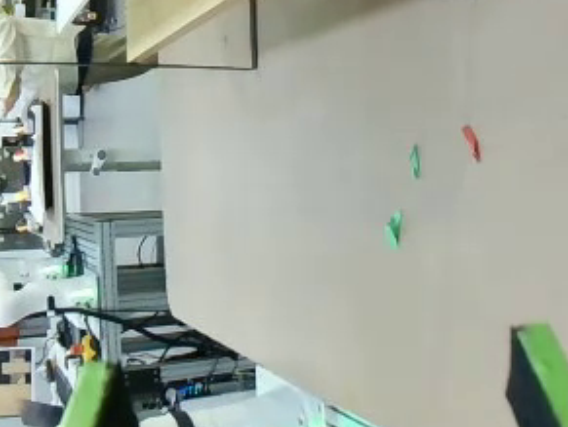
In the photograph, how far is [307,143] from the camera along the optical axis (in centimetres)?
74.1

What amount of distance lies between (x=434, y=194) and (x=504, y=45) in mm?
140

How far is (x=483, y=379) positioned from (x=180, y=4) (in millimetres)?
405

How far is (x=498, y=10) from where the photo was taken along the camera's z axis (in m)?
0.472

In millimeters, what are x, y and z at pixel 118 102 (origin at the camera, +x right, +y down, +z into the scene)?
(-1081, -710, 4430)

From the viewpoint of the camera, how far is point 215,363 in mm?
2559

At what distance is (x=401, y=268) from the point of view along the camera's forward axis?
1.987 feet

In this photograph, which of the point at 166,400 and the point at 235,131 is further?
the point at 166,400

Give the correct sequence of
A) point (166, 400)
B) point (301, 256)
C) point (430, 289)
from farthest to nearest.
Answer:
1. point (166, 400)
2. point (301, 256)
3. point (430, 289)

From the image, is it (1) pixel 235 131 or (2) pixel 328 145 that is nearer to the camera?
(2) pixel 328 145

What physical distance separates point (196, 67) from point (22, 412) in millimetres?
2393

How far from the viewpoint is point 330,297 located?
0.719 metres

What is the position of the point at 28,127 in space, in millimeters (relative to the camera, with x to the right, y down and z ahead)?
(-966, -310, 2514)

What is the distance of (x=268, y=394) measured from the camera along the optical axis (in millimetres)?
1104

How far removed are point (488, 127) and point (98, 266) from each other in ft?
6.625

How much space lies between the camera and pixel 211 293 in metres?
1.033

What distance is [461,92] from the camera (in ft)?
1.695

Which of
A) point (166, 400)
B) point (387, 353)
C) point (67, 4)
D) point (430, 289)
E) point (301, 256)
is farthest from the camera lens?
point (166, 400)

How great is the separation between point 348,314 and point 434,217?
172 mm

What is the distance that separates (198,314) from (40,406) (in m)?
2.091

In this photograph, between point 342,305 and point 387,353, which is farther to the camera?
point 342,305

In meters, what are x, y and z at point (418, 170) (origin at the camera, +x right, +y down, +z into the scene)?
(0.111, -0.035, 0.573)

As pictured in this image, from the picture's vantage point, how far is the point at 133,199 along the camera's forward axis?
3.897 m
